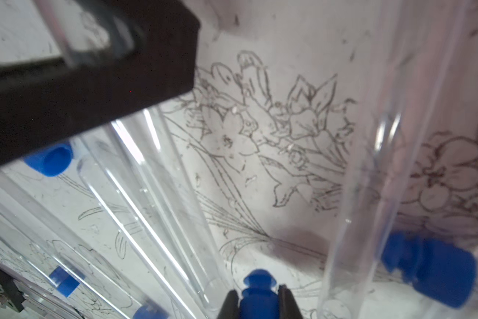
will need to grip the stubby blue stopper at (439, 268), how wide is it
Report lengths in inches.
~0.6 in
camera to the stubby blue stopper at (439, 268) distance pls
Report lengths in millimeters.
~67 mm
